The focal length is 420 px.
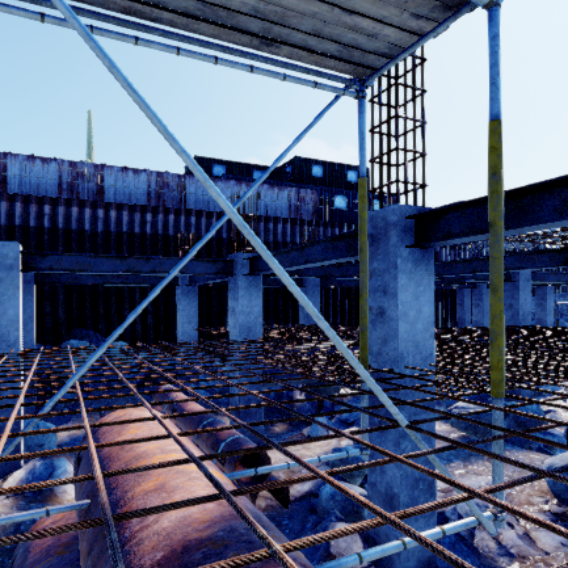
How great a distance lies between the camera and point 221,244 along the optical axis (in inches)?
777

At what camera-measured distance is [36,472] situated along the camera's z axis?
717 cm

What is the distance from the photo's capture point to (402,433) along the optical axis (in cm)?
515

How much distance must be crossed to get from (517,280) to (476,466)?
326 inches

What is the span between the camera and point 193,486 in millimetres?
2720

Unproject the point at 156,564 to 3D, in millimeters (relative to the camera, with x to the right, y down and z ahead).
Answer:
(-645, 1420, 2003)

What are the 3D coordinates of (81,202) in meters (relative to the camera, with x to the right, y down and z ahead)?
(-8.37, -3.32, 16.90)

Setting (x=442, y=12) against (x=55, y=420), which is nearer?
(x=442, y=12)

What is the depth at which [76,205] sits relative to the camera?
660 inches

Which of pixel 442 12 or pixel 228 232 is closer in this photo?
pixel 442 12

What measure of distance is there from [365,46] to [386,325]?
3064mm

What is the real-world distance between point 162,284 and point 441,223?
3284 mm

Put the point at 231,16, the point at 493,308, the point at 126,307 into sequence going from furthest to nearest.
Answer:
the point at 126,307, the point at 231,16, the point at 493,308

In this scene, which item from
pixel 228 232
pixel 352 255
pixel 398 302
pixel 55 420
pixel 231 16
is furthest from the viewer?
pixel 228 232

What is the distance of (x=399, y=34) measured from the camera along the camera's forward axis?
390cm

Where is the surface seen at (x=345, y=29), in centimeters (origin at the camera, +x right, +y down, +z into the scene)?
(51, -218, 379)

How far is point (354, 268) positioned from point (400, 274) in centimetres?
636

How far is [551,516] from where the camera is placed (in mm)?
6304

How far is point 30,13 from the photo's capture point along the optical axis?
3127 millimetres

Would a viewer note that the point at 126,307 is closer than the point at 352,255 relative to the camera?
No

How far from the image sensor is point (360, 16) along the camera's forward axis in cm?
363

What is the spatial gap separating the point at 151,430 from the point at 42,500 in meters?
4.40

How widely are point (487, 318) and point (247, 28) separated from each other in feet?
68.0
